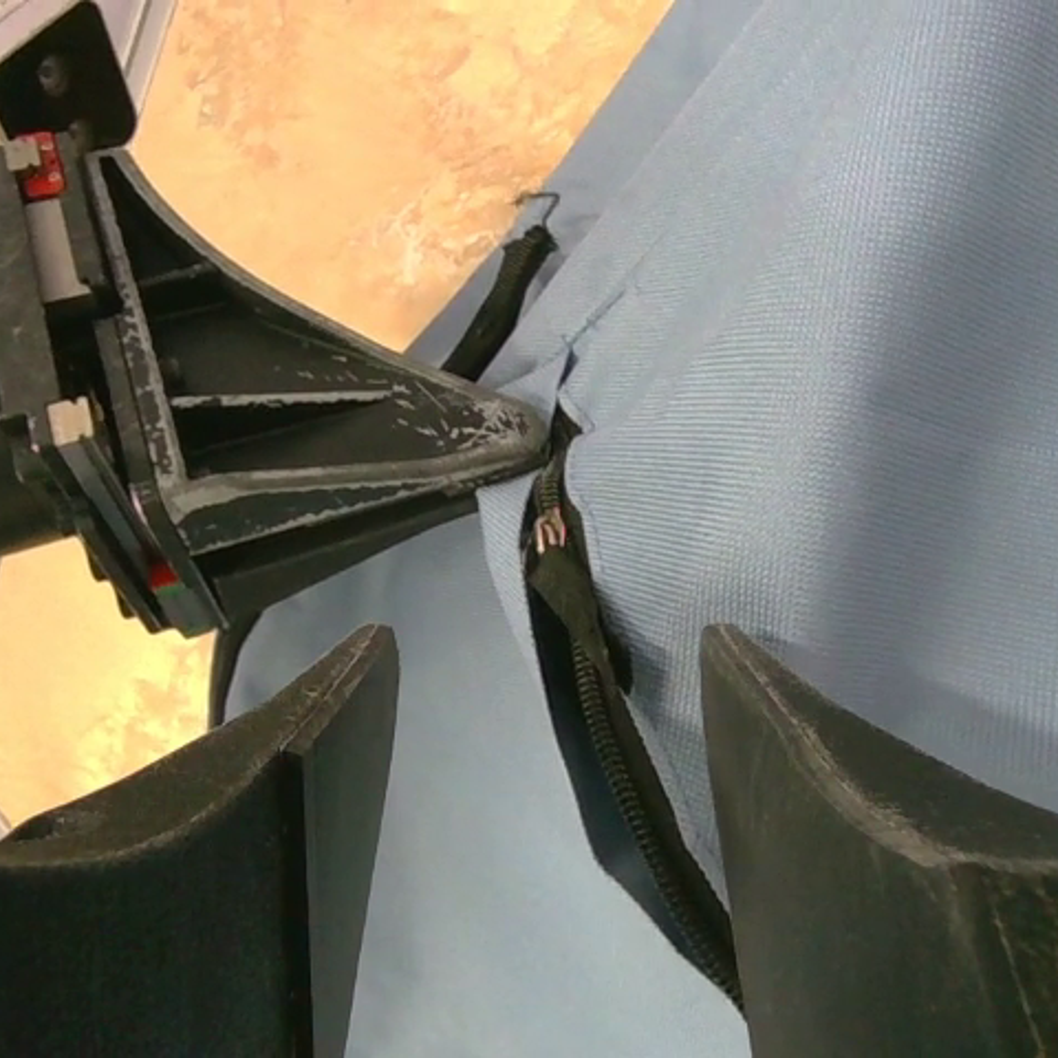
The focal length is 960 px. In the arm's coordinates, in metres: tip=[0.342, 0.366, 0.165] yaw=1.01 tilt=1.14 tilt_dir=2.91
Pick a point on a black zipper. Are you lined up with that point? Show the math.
Black zipper: at (563, 589)
Spot straight below the gripper: (633, 647)
Offset right in the picture: about -0.013 m
Offset up in the picture: about 0.011 m
Picture right, in the arm's axes = (cos(yaw), sin(yaw)) = (cos(1.01), sin(1.01)) = (0.532, 0.847)
Picture up, in the arm's axes = (-sin(yaw), cos(yaw)) = (-0.847, 0.532)
Move = offset right * picture right + offset up * picture up = -0.013 * (0.532, 0.847) + 0.011 * (-0.847, 0.532) = (-0.016, -0.005) m
Target = tip + move = (0.342, 0.366) + (-0.016, -0.005) = (0.326, 0.361) m
Length of the move = sqrt((-0.016)^2 + (-0.005)^2) = 0.017 m
Lined up (within 0.02 m)? 0.017 < 0.02, so yes
